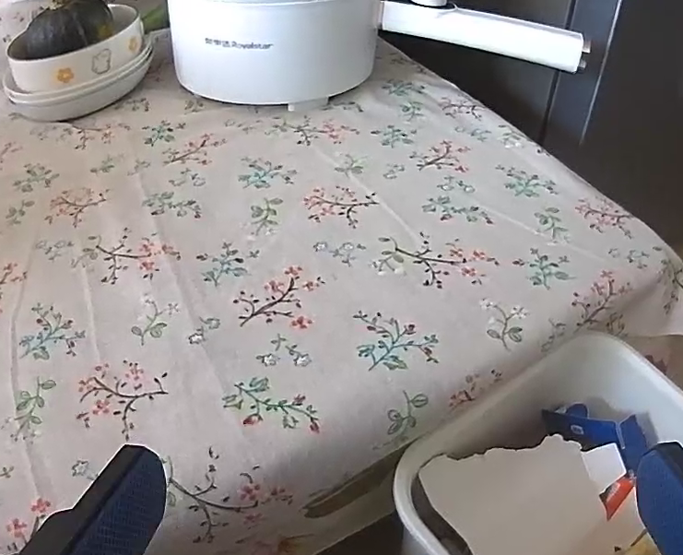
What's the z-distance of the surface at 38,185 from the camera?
44.7 cm
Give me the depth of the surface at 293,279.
36.8 cm
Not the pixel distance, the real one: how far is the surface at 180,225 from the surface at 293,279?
10.5 cm
